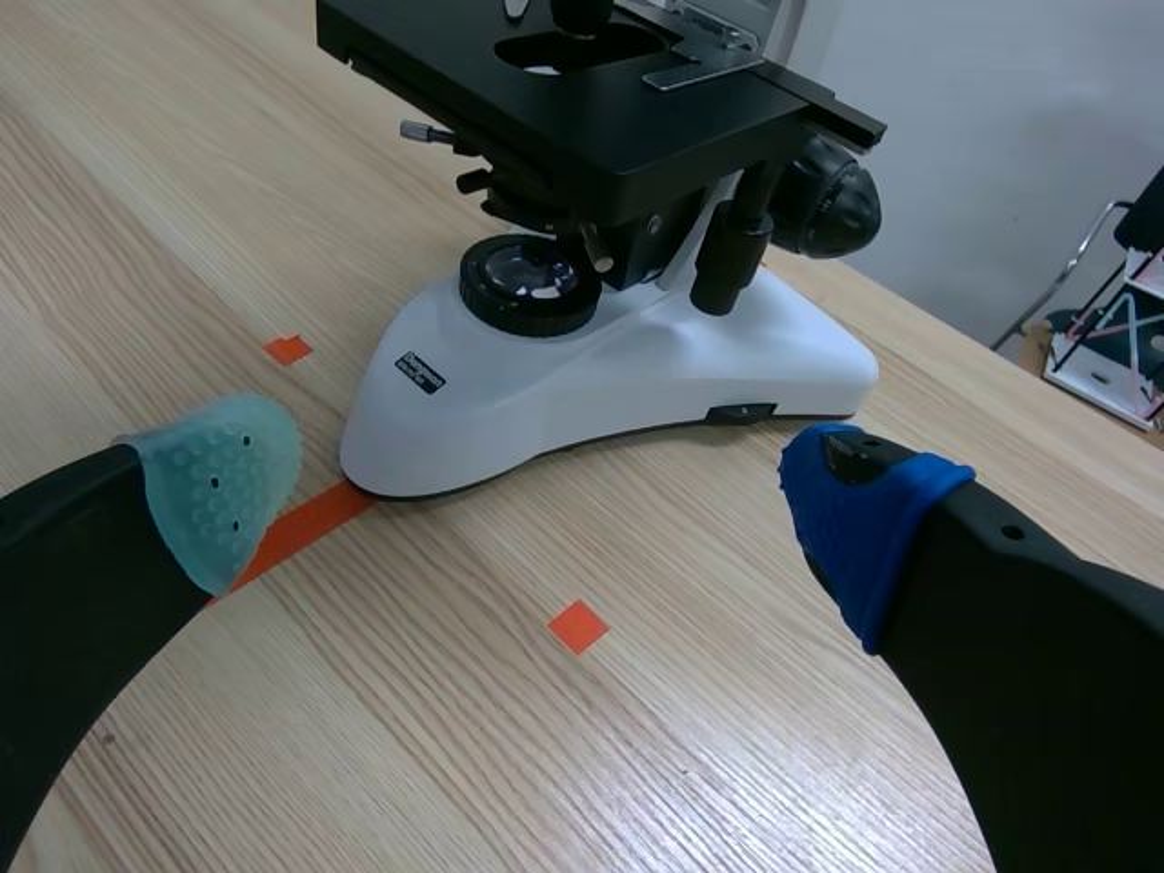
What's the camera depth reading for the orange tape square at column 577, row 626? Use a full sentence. The z-distance from the camera to the orange tape square at column 577, row 626 is 30.5 cm.
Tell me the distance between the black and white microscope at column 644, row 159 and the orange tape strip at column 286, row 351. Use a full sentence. In the real scene, the black and white microscope at column 644, row 159 and the orange tape strip at column 286, row 351 are separated by 25.2 cm, point to point.
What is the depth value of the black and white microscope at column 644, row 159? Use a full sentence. In camera coordinates, the black and white microscope at column 644, row 159 has a depth of 20.5 cm.
